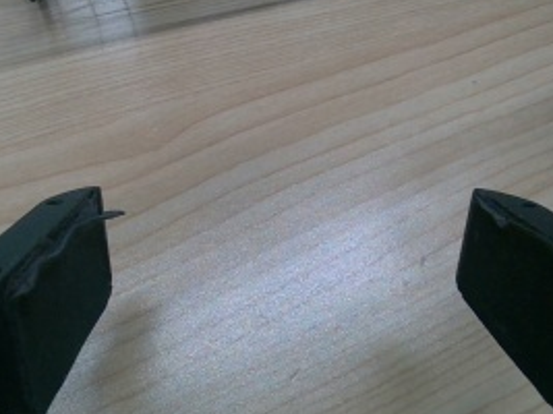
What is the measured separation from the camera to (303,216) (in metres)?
0.137

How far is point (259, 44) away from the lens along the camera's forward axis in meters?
0.177

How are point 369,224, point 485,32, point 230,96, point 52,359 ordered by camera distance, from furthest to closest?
point 485,32 > point 230,96 > point 369,224 > point 52,359

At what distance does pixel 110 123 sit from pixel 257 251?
68 millimetres

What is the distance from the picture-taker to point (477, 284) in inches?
3.76

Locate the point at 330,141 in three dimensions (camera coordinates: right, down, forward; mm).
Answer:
(18, -22, 154)

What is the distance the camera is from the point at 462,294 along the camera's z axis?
0.101 m

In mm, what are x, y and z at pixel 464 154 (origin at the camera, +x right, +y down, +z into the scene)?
(64, -18, 156)

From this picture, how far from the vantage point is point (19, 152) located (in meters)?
0.139

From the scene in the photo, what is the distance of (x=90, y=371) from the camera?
107 mm

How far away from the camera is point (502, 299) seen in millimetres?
88

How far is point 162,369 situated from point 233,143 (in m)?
0.074

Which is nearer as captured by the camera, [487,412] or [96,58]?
[487,412]

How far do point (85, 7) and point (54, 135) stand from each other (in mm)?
67

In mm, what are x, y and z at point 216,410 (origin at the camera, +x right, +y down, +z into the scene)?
(-14, 49, 105)

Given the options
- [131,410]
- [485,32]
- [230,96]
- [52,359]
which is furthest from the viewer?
[485,32]

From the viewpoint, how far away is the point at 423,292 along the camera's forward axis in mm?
127

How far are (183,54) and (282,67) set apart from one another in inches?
1.49

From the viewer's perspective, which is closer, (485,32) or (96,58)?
(96,58)

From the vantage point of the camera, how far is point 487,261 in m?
0.092

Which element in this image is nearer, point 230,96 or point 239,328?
point 239,328

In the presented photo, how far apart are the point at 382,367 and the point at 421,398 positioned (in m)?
0.012

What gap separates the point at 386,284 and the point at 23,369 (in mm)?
92
